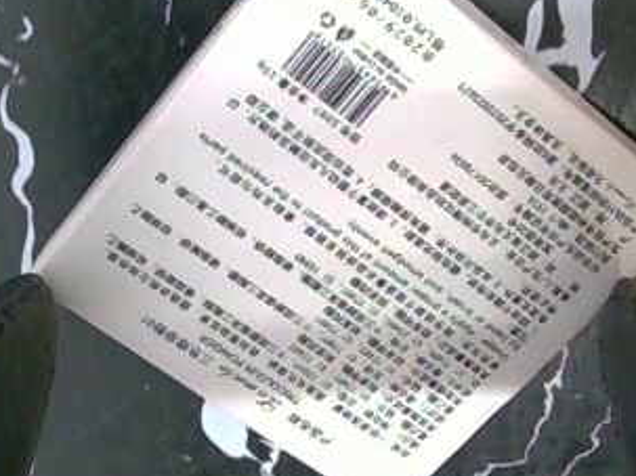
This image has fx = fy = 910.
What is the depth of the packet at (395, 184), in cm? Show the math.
True size ≈ 7.9 cm
Endpoints: (205, 399), (519, 44)
Size in the image = sqrt((519 - 205)^2 + (399 - 44)^2) = 474 px
Depth = focal length * true size / size in the image = 910 * 7.9 / 474 = 15.2 cm
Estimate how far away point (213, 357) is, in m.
0.153
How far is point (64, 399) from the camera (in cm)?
17.4
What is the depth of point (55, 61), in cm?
14.8
